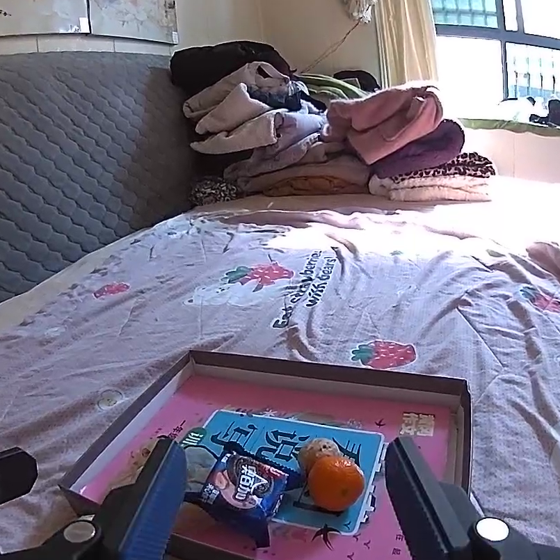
Set the gripper width for the orange at [337, 482]: how wide is it?
[1] 0.019m [2] 0.040m [3] 0.028m
-> [2] 0.040m
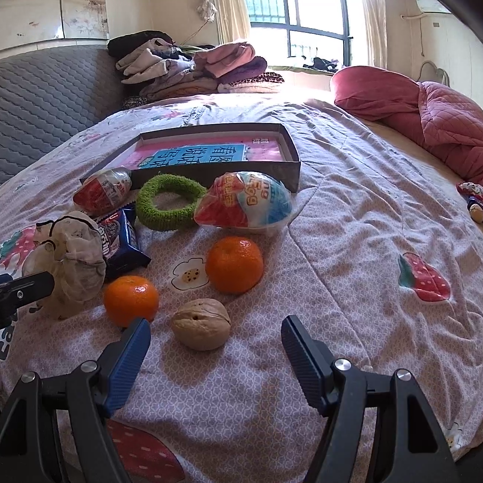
Set the gripper width for the walnut at [200, 324]: how wide is it?
[1] 0.035m [2] 0.020m [3] 0.062m
-> [1] 0.035m
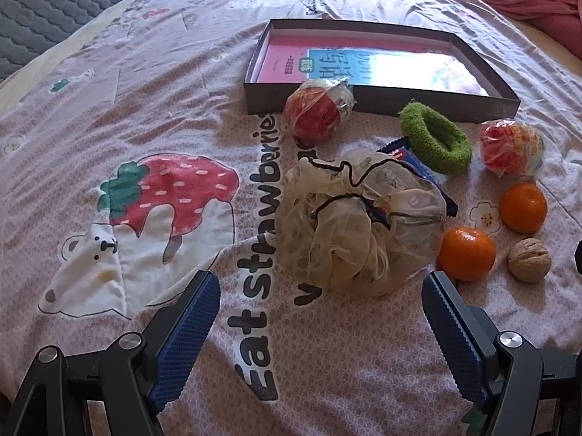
Set the gripper width for the plastic bag at [359, 222]: how wide is it?
[1] 0.102m [2] 0.215m
-> [1] 0.102m
